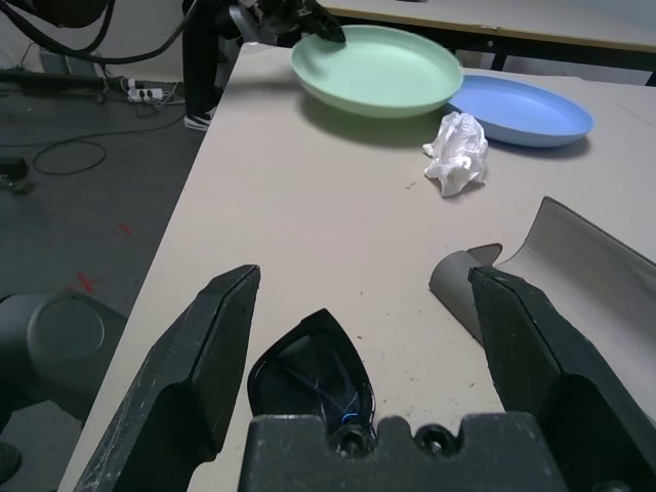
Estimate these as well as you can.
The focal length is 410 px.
1. What distance is the point at (219, 295) from the camera at (inches)? Round it. Number only.
4
2. If I'm looking through this camera, how far away is the point at (279, 464) (inches)? Round it. Number only.
2
3. Which lies at a shorter distance from the camera: the point at (433, 117) or the point at (57, 98)?
point at (433, 117)
4. Give the depth of the point at (317, 146) relative to the camera. Use inches. Round it. Number only.
15
5. Depth estimate for the point at (141, 330), please. Use inches. Round it. Number only.
8
6. Determine the distance from the point at (570, 81) to the point at (279, 464). Use inches. Round it. Number only.
33
7. The point at (57, 98) is how far from the point at (219, 295) (inches)? Round it. Number only.
90
